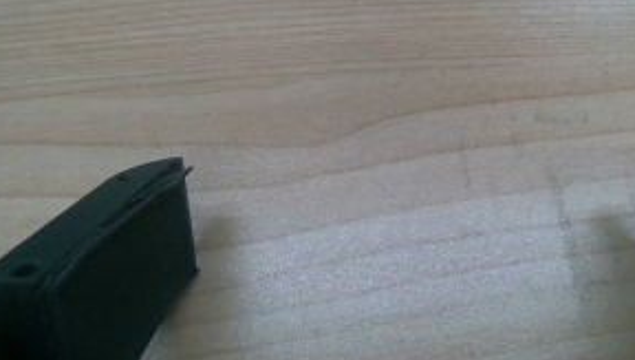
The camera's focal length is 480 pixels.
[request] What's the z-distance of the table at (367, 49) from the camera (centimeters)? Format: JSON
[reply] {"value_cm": 12.1}
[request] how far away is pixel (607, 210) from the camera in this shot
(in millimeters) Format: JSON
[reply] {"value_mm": 99}
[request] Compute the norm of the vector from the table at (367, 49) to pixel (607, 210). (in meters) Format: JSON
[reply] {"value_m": 0.069}
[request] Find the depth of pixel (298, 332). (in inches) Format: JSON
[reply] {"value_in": 3.8}
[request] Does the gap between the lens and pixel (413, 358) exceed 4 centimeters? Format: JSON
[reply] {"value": true}
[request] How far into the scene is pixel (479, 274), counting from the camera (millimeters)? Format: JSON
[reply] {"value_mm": 97}
